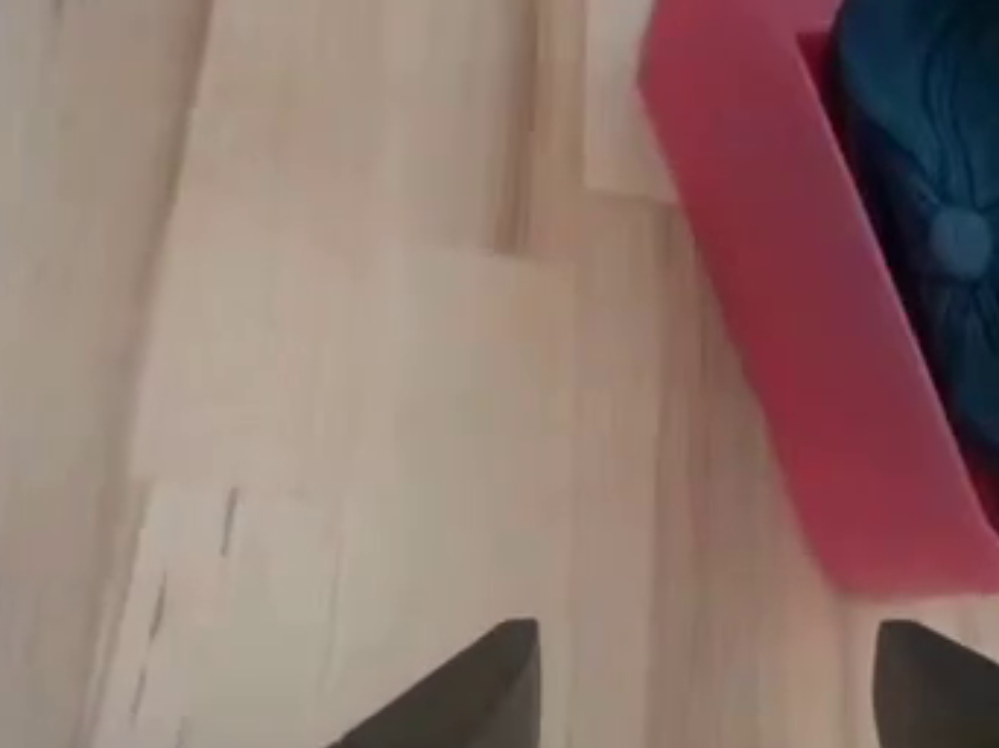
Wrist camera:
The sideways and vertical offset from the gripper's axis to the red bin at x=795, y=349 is 2.7 cm to the right and 1.2 cm up.
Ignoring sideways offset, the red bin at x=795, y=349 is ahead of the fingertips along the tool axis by 11.7 cm.
